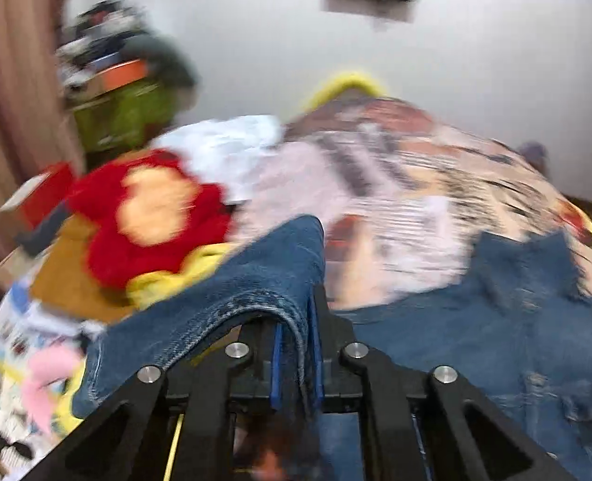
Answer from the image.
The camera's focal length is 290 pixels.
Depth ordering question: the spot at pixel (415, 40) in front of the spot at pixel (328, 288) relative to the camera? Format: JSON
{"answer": false}
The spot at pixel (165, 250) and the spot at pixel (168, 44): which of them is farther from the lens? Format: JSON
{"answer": "spot at pixel (168, 44)"}
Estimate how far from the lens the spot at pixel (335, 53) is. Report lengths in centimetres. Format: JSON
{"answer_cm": 117.0}
